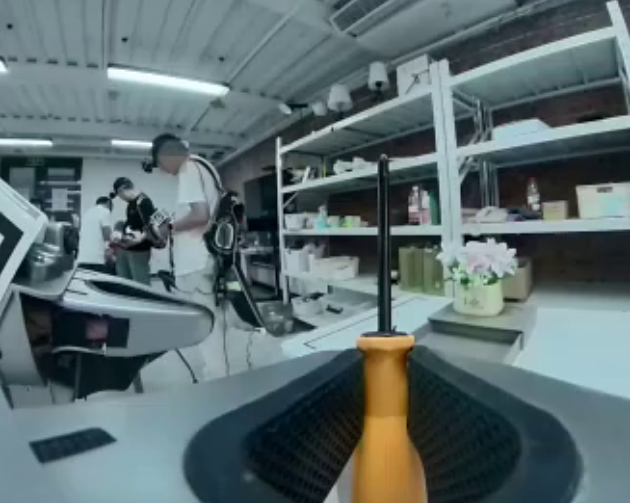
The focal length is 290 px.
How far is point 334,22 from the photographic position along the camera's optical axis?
1838 millimetres

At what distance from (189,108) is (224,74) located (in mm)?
1418

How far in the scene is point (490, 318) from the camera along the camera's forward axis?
60.8 cm

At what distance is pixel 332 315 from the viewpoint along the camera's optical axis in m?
2.349

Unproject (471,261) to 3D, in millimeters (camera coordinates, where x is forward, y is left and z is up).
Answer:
(608, -354, -30)

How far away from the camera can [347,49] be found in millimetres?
2586

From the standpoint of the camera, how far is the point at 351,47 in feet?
8.343

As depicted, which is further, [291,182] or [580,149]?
[291,182]

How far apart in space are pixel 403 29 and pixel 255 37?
4.833 feet

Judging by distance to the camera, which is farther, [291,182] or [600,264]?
[291,182]

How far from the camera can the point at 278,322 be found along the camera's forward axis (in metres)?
2.933

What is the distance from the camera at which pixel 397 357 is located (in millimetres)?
108

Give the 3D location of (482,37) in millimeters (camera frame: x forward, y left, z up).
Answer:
(1619, -1225, 1643)

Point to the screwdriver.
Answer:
(388, 475)

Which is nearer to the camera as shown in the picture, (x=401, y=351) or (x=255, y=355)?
(x=401, y=351)

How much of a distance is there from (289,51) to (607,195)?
9.889 ft

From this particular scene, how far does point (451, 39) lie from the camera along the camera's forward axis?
1705 mm

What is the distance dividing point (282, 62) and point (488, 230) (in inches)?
112.74
